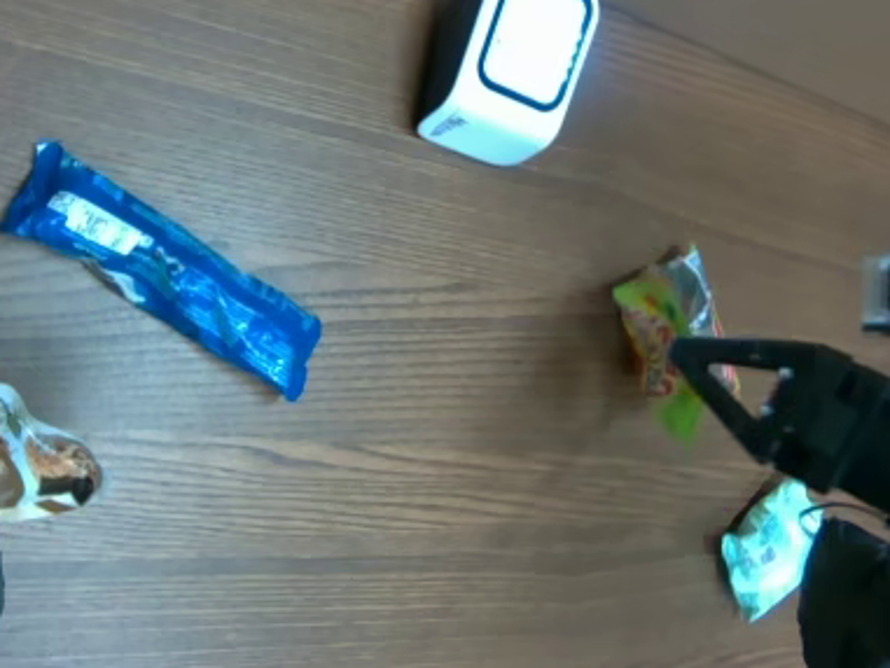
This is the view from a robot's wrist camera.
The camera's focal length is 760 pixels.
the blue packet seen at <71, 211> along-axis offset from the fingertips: 12.0 inches.
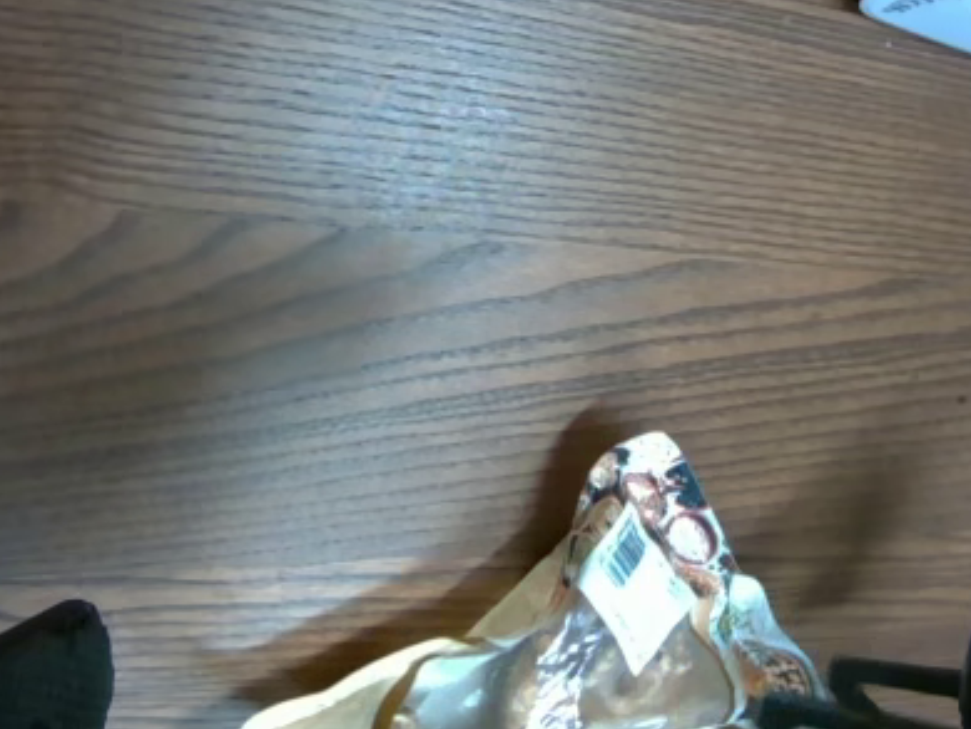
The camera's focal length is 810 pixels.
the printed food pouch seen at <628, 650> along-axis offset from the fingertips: 5.6 inches.
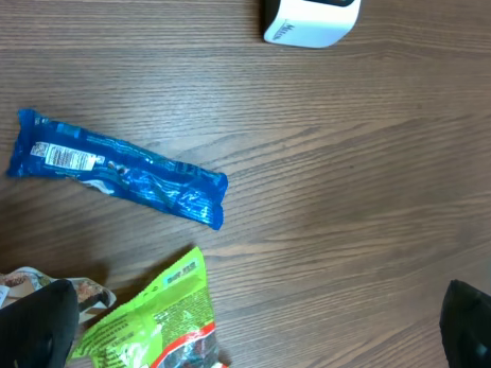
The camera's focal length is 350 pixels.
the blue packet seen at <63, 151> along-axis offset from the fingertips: 7.7 inches.
